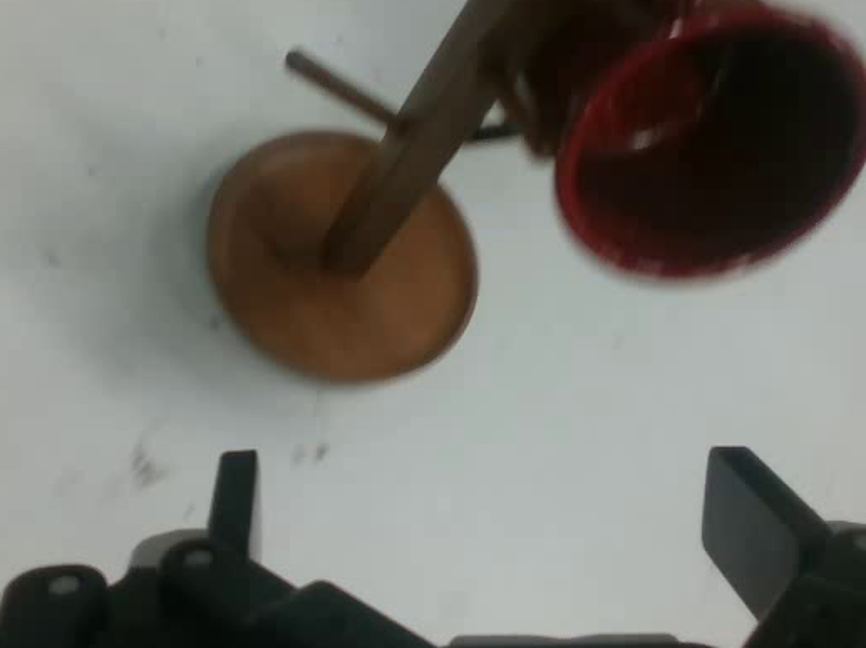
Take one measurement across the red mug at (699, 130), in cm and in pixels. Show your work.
Real span ≈ 10.5 cm
Edges: (576, 19), (810, 230)
Span in the image = √((810 - 576)² + (230 - 19)²) = 315 px
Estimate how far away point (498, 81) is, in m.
0.356
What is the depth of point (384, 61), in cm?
61.5
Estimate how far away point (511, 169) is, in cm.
60.8
